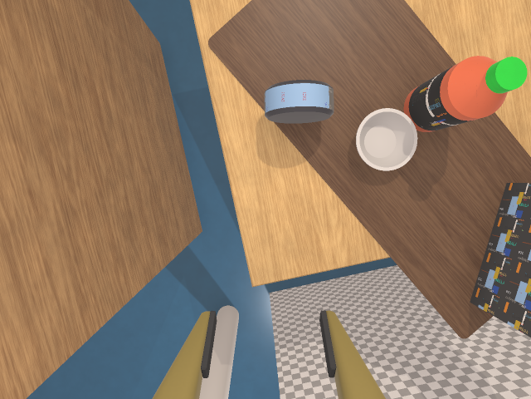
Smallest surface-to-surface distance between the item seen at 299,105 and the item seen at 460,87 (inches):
4.3
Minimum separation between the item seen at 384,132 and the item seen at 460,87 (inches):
0.3
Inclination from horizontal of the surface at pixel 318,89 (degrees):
24
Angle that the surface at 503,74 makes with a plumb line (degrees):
90
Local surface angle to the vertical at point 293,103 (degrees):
74
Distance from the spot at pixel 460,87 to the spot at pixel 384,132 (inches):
4.7
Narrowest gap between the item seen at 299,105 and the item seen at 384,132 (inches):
1.6
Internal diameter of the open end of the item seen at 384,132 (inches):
2.8
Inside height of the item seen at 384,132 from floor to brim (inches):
0.9
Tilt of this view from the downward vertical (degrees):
4
